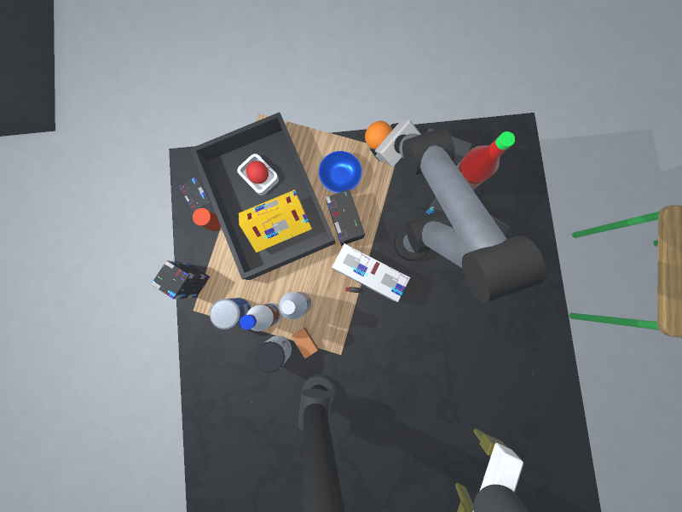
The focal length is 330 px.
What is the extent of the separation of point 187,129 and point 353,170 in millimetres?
1120

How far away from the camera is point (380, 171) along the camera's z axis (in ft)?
3.118

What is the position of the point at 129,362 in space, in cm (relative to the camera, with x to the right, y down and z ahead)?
(-97.7, 48.9, 151.9)

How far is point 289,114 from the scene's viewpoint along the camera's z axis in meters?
1.634

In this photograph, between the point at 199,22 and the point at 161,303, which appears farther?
the point at 199,22

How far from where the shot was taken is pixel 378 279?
84.7 cm

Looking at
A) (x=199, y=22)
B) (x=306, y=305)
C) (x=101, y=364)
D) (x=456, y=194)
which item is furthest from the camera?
(x=199, y=22)

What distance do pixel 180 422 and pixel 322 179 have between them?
1.309 meters

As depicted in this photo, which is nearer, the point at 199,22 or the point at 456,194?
the point at 456,194

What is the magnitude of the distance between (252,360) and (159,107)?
1.426 m

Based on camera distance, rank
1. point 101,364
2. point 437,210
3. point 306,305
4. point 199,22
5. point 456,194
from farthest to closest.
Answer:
point 199,22 → point 101,364 → point 437,210 → point 306,305 → point 456,194

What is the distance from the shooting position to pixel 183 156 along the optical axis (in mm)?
960

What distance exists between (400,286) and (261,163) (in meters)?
0.497

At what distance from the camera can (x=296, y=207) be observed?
2.753ft

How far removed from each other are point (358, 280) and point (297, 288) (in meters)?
0.184

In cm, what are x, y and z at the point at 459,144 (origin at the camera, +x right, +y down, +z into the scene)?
(32.2, -30.4, 90.0)

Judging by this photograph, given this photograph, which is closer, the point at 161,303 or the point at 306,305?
the point at 306,305

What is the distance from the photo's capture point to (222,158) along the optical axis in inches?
37.58

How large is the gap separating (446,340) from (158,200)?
4.755ft

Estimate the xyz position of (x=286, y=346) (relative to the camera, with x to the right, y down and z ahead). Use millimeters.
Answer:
(-139, 230, 835)

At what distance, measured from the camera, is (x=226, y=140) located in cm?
89.4

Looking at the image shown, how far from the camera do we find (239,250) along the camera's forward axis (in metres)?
0.890

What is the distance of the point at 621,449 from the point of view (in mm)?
1465
